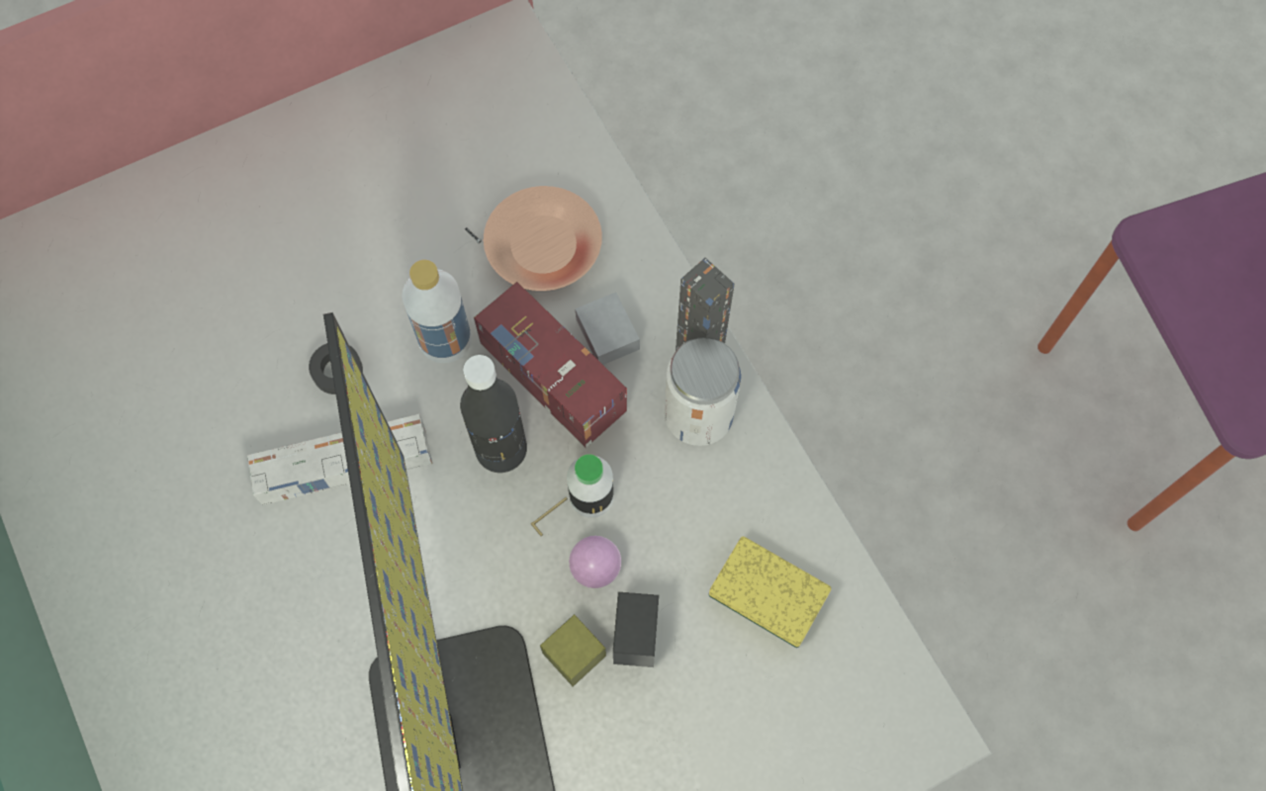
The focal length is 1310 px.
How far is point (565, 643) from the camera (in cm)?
136.0
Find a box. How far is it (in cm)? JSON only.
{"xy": [551, 364], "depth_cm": 145.2}
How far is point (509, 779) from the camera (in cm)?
134.7
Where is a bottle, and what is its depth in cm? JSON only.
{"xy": [590, 485], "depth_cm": 138.5}
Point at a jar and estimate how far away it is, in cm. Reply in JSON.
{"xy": [701, 391], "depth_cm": 136.9}
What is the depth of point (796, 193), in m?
2.691
